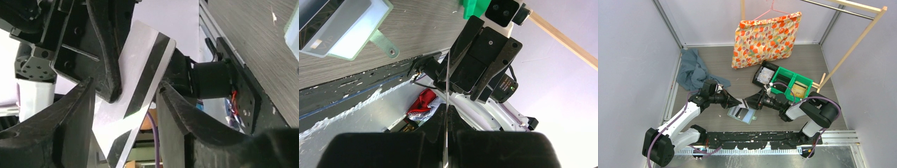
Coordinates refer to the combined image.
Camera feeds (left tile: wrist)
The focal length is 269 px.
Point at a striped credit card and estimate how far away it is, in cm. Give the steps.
Position in the image: (138, 56)
Edges: (102, 151), (155, 29)
Size in pixels = √((155 − 102)² + (151 − 29)²) = 133 px
Physical size ≈ 7.9 cm
Depth = focal length × physical size / size in pixels = 269 × 7.9 / 133 = 16.0 cm
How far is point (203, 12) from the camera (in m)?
0.656
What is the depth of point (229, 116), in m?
0.489
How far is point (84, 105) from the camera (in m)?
0.119
